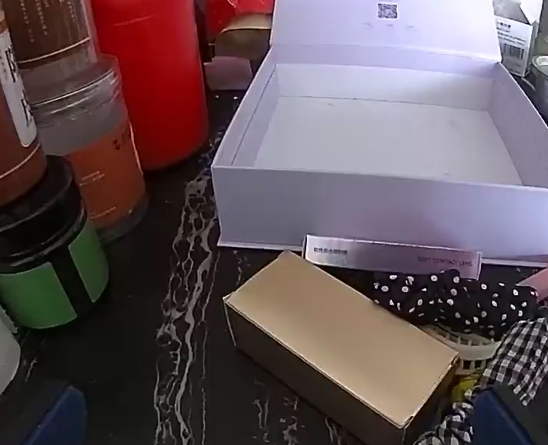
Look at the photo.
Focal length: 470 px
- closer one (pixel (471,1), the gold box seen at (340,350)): gold box seen at (340,350)
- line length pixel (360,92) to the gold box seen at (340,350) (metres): 0.32
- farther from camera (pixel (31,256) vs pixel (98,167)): pixel (98,167)
